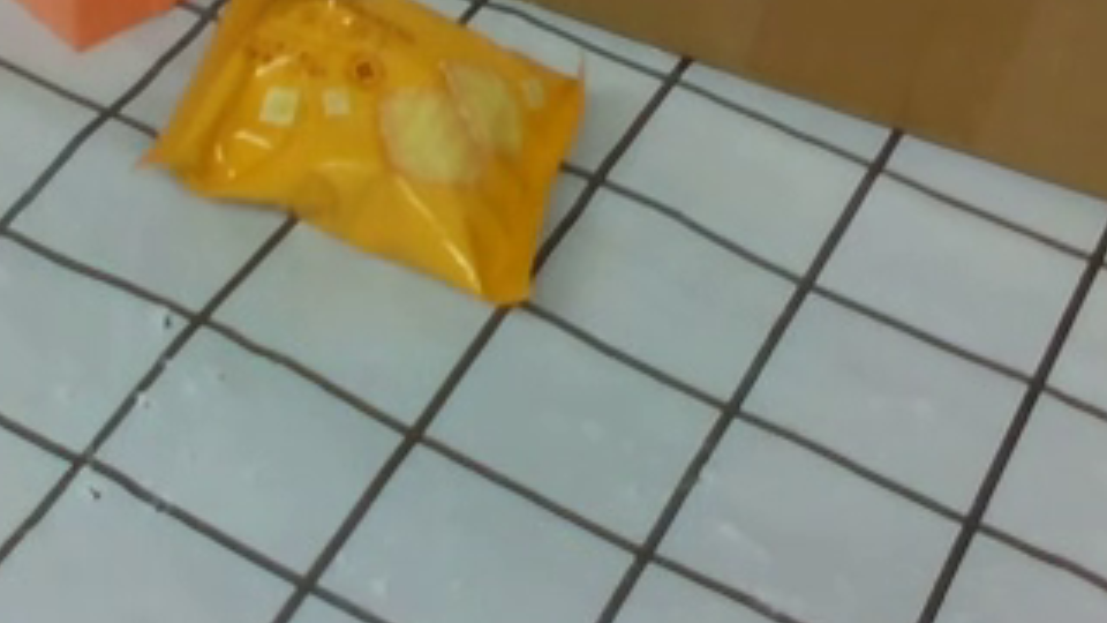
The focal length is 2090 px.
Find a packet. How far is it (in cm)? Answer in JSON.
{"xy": [354, 109], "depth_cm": 40.0}
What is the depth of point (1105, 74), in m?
0.411
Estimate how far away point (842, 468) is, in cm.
38.8
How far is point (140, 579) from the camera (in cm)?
36.1
